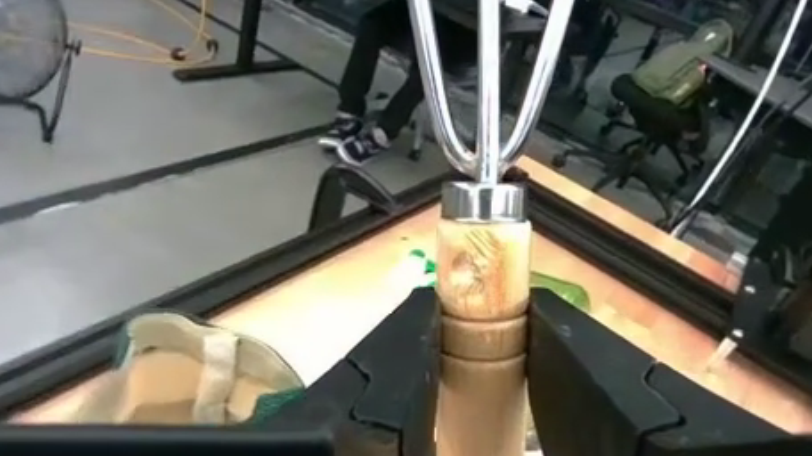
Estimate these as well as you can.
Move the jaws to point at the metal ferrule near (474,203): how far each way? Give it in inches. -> 0.1 in to the left, 0.9 in up
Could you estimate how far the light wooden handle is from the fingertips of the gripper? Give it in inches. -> 0.7 in
